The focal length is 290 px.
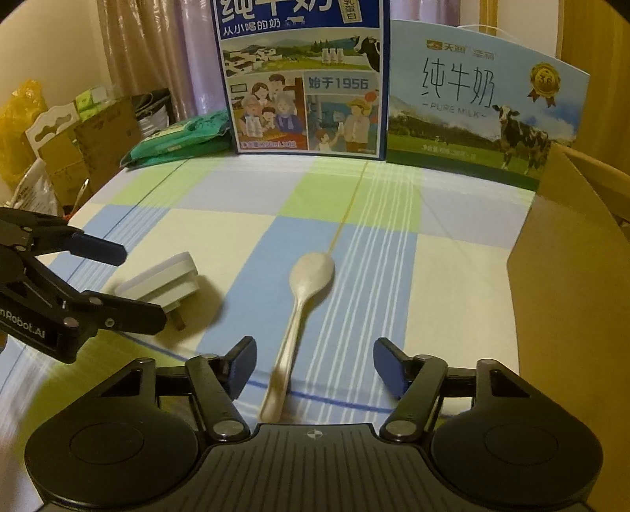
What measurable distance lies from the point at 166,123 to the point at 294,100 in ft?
3.912

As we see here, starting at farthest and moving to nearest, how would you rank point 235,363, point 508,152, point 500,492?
point 508,152 → point 235,363 → point 500,492

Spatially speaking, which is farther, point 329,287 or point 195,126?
point 195,126

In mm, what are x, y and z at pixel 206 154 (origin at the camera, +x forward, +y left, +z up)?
(429, 173, 191)

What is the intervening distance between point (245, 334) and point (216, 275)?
70 mm

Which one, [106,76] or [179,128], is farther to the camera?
[106,76]

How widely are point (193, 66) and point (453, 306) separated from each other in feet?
4.936

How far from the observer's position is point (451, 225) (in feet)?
0.919

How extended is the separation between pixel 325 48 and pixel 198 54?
121.4cm

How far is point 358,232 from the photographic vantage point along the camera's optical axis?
10.99 inches

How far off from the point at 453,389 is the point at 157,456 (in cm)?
8.6

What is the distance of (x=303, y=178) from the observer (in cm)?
35.5

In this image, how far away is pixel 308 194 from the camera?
329 mm

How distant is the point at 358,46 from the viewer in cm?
26.9

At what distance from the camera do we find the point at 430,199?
0.311 m

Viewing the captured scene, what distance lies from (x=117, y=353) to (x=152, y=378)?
0.177 meters

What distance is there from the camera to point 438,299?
220 mm

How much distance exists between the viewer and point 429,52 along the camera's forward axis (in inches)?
9.82

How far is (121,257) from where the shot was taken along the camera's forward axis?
0.210 meters

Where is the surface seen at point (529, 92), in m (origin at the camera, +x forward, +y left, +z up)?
(0.234, -0.261, 0.218)

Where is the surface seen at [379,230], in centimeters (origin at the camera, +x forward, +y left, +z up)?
(28.0, -6.4, 4.1)

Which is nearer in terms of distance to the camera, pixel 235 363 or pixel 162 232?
pixel 235 363

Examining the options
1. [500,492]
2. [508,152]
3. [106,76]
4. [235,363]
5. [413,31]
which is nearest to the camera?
[500,492]
